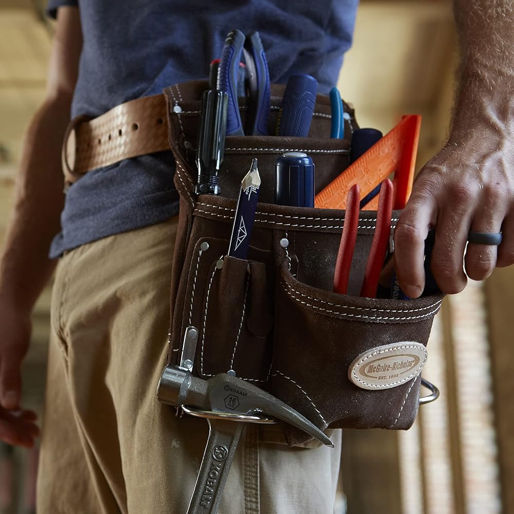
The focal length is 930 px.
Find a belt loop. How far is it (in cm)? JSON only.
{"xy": [71, 151], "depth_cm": 84.9}
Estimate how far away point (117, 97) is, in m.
0.816
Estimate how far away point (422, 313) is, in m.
0.640
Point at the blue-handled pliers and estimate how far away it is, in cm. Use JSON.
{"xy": [254, 82], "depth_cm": 74.1}
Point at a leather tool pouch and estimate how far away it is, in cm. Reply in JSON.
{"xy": [288, 284], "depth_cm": 65.5}
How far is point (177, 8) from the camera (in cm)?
81.8
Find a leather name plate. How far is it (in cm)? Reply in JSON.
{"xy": [388, 366], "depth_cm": 64.4}
